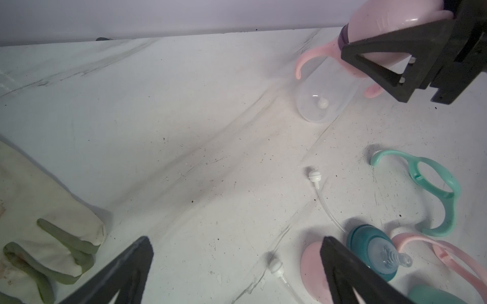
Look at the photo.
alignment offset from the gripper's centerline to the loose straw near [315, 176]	Right: 0.119 m; down: 0.068 m
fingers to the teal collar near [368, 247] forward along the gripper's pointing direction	0.084 m
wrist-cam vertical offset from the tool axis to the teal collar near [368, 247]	Down: 0.122 m
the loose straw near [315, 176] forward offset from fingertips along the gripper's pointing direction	0.159 m
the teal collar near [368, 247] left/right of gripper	Right
